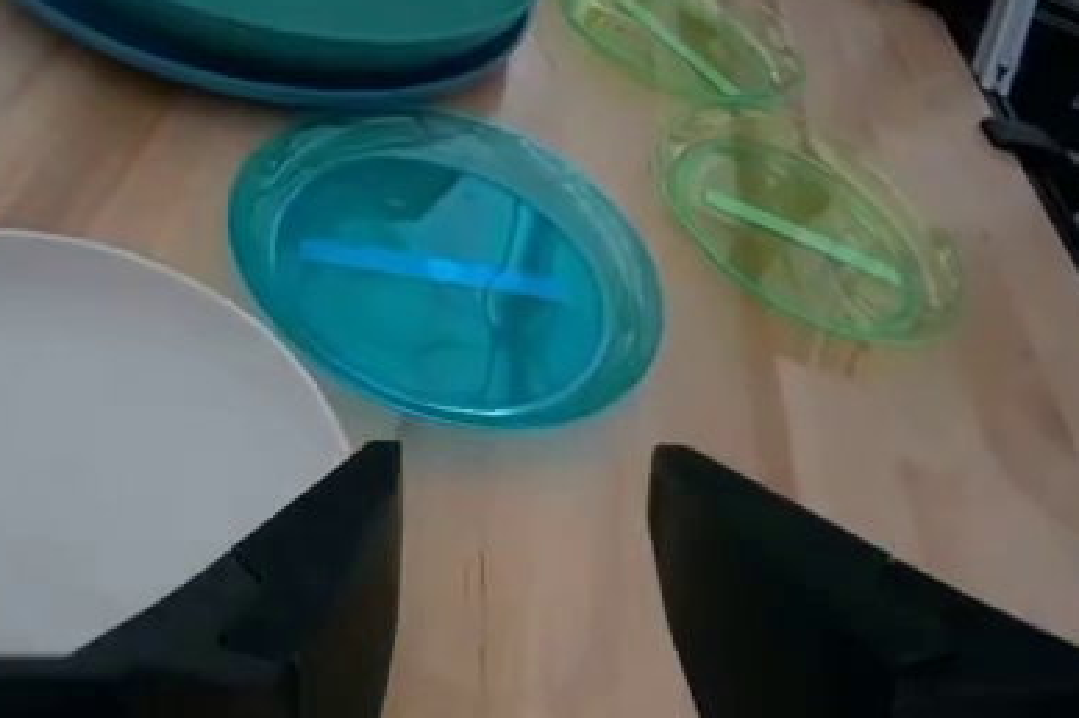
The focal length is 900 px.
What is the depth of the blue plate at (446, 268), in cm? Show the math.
Physical size ≈ 16.2 cm
Edge pixels: (244, 165), (647, 367)
Size in pixels = √((647 - 244)² + (367 - 165)²) = 451 px
Depth = focal length · physical size / size in pixels = 900 · 16.2 / 451 = 32.3 cm
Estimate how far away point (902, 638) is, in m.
0.062
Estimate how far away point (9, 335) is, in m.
0.246
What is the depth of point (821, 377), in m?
0.352
